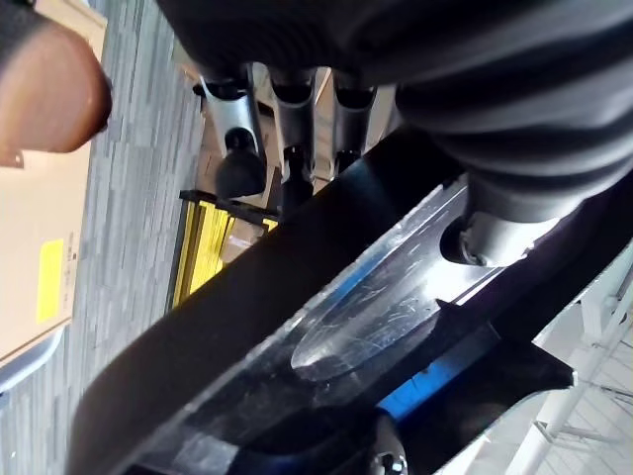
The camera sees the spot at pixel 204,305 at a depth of 9.3 cm.
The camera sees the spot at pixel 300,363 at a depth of 18.7 cm.
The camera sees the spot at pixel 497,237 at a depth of 8.6 cm.
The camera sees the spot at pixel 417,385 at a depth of 26.0 cm.
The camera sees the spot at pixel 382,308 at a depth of 20.1 cm.
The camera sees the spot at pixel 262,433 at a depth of 20.0 cm.
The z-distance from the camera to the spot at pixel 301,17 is 5.9 cm.
